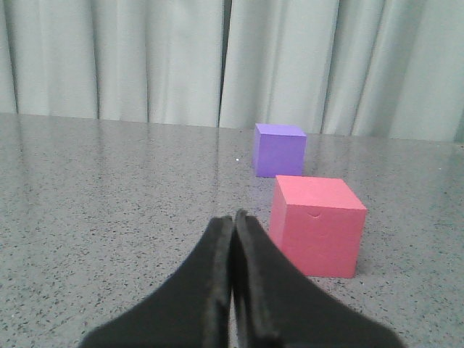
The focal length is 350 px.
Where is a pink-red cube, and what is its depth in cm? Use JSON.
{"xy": [317, 215], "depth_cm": 26.0}
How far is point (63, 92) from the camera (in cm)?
69.3
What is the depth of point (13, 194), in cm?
37.4
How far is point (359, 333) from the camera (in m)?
0.059
